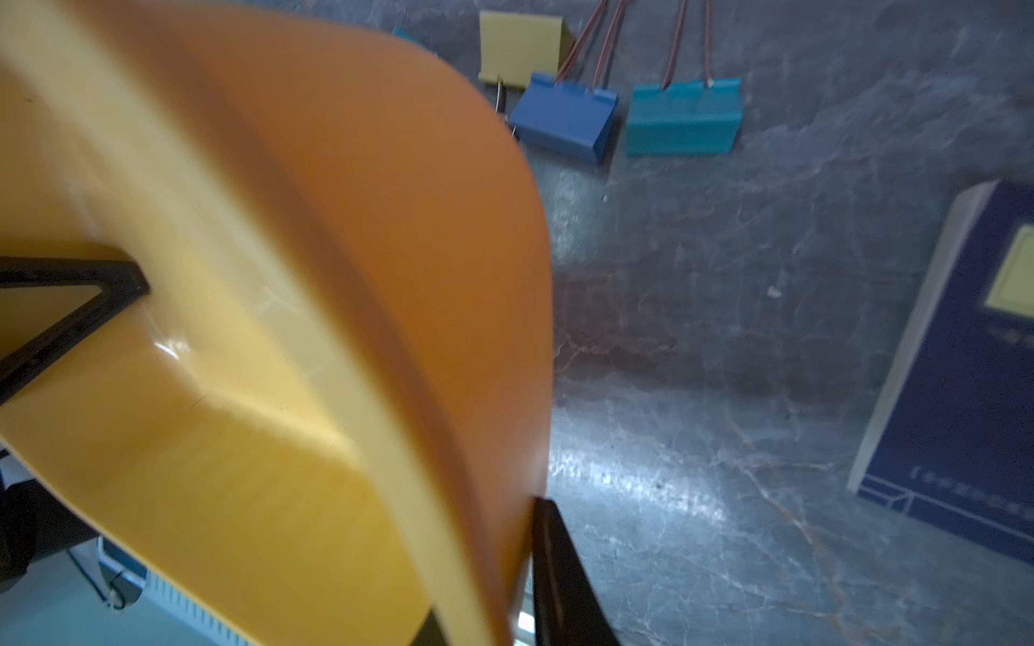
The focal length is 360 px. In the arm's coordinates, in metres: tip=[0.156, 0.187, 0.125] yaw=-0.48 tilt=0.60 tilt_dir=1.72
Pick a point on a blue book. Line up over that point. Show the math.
Blue book: at (913, 451)
Spot straight below the gripper: (591, 415)
Error right in the image: about 0.136 m
Error up in the image: about -0.001 m
Image right, in the arm's axes = (cos(yaw), sin(yaw)) = (cos(-0.48), sin(-0.48)) = (0.887, -0.462)
Image up, in the arm's axes = (-sin(yaw), cos(yaw)) = (0.462, 0.887)
Move = error right * image right + error up * image up = 0.136 * (0.887, -0.462) + (-0.001) * (0.462, 0.887) = (0.120, -0.064) m
Goal = tip + move = (0.156, 0.187) + (0.120, -0.064) = (0.276, 0.123) m
Distance to move = sqrt(0.120^2 + (-0.064)^2) = 0.136 m
Lined up to begin with (within 0.02 m)? 0.136 >= 0.02, so no
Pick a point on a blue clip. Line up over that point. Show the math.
Blue clip: at (561, 117)
Spot straight below the gripper: (591, 415)
Error right in the image: about -0.012 m
Error up in the image: about 0.151 m
Image right, in the arm's axes = (cos(yaw), sin(yaw)) = (cos(-0.48), sin(-0.48)) = (0.887, -0.462)
Image up, in the arm's axes = (-sin(yaw), cos(yaw)) = (0.462, 0.887)
Move = error right * image right + error up * image up = -0.012 * (0.887, -0.462) + 0.151 * (0.462, 0.887) = (0.059, 0.139) m
Goal = tip + move = (0.156, 0.187) + (0.059, 0.139) = (0.215, 0.326) m
Distance to move = sqrt(0.059^2 + 0.139^2) = 0.151 m
Lined up to begin with (within 0.02 m)? 0.151 >= 0.02, so no
